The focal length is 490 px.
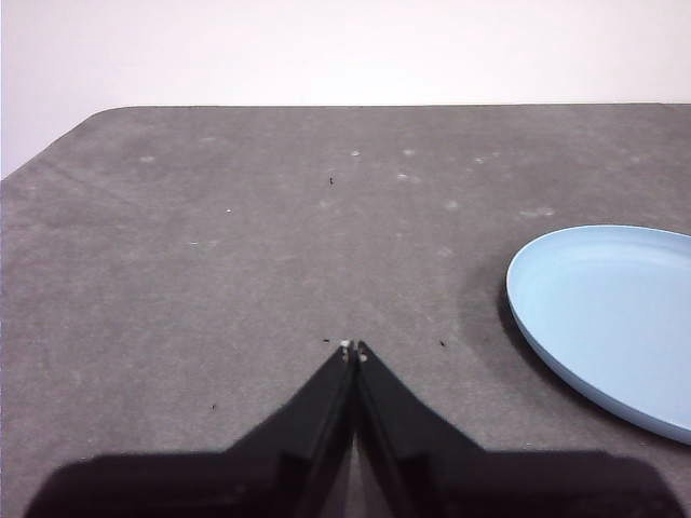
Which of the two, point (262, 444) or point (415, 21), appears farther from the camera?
point (415, 21)

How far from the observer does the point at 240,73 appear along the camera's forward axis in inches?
28.47

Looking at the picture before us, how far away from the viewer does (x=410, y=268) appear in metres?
0.38

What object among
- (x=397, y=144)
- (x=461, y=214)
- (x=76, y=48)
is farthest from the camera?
(x=76, y=48)

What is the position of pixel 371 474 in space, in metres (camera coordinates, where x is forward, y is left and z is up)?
(0.097, -0.004, -0.042)

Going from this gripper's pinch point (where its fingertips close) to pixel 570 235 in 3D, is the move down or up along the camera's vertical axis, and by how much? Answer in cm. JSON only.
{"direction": "up", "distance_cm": 4.5}

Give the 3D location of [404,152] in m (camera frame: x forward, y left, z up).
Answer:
(0.590, -0.061, 0.129)

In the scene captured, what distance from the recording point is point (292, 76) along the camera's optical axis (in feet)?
2.39

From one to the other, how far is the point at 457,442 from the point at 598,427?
0.710 ft

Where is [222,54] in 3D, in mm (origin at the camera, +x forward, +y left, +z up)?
(708, 188, 296)

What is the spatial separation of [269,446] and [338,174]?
470 mm

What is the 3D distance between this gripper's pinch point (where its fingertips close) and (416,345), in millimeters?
182

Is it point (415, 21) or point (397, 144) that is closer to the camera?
point (397, 144)

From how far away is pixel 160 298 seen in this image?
13.60 inches

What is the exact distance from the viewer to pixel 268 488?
0.05 meters

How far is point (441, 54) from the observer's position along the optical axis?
2.373 feet

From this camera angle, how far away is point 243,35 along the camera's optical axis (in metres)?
0.69

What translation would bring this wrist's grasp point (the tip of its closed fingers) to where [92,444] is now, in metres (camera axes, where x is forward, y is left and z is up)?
(0.113, 0.130, -0.065)

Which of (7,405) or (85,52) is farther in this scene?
(85,52)

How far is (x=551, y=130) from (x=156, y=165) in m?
0.50

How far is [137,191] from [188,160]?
0.292ft

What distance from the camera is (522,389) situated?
280 mm

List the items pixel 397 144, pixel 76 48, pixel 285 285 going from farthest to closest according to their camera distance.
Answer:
1. pixel 76 48
2. pixel 397 144
3. pixel 285 285

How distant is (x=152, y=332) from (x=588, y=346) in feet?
0.90

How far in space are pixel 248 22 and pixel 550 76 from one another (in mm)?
452

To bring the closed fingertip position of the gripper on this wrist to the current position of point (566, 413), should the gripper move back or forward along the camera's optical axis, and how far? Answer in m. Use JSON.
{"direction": "forward", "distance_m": 0.132}

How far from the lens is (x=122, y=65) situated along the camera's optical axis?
70.8cm
